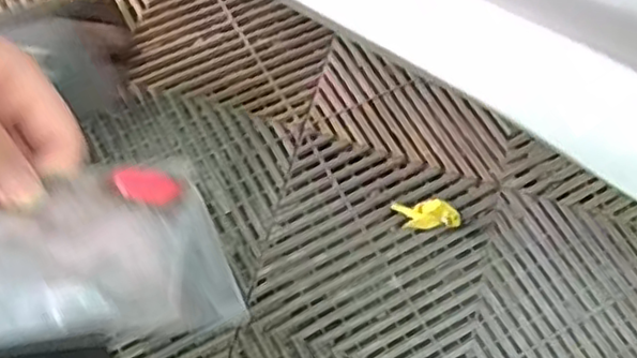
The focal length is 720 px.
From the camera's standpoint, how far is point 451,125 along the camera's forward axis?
73.8cm

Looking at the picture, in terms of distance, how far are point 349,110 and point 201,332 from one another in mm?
266

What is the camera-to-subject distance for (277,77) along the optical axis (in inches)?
29.47

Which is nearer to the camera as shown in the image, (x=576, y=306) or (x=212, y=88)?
(x=576, y=306)

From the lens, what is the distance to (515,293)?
2.196ft

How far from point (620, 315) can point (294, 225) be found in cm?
31.0

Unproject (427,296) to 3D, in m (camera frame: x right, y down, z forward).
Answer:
(0.100, 0.108, 0.661)

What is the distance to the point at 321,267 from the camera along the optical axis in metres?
0.667

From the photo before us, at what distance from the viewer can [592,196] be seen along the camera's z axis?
2.356 ft

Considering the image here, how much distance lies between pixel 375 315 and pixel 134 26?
1.305 feet

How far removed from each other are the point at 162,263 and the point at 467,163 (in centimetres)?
47.3

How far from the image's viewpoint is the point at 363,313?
652 millimetres

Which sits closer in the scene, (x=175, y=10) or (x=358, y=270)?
(x=358, y=270)

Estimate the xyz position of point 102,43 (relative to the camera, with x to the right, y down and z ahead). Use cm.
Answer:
(-19.9, -12.5, 65.5)

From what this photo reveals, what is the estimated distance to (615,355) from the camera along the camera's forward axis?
652mm

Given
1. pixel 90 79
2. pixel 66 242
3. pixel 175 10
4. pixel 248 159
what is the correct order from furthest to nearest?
1. pixel 175 10
2. pixel 248 159
3. pixel 90 79
4. pixel 66 242

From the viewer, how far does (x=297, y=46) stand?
767 millimetres

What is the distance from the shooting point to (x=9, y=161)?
29.3 cm

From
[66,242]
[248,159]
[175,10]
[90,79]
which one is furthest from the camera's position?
[175,10]

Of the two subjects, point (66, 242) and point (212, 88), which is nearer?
point (66, 242)

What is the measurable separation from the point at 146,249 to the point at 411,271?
40.2 cm

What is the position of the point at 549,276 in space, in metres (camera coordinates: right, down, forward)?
(0.217, 0.091, 0.680)

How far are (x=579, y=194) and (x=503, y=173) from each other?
3.02 inches
